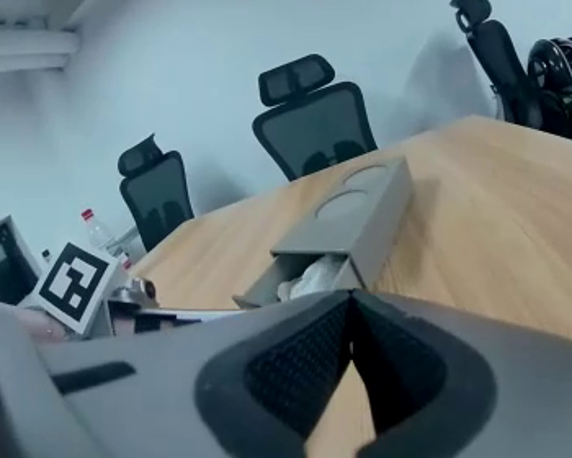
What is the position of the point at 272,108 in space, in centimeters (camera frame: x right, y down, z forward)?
(-7.9, -51.6, 100.9)

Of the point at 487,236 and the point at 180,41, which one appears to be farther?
the point at 180,41

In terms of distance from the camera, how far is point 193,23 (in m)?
1.312

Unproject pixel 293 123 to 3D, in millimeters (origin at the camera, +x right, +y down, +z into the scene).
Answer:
(19, -455, 1016)

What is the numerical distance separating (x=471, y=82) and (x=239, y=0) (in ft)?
5.129

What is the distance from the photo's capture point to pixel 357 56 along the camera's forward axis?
1.160m

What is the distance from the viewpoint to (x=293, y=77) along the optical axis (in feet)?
3.229

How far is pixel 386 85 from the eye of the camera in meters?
1.191

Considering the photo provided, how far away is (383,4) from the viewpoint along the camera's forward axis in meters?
0.957

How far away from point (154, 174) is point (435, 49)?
1822 mm

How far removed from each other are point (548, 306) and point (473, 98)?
1.534 meters

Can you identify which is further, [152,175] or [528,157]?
[152,175]

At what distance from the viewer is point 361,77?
47.75 inches

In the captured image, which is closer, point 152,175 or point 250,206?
point 250,206

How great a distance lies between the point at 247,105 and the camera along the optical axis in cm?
149.3

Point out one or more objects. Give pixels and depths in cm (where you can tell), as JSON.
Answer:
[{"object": "cloth", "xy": [306, 282]}, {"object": "box", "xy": [360, 203], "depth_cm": 30.6}]

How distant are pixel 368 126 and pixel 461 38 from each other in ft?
2.885

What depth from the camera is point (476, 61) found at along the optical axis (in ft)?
3.073
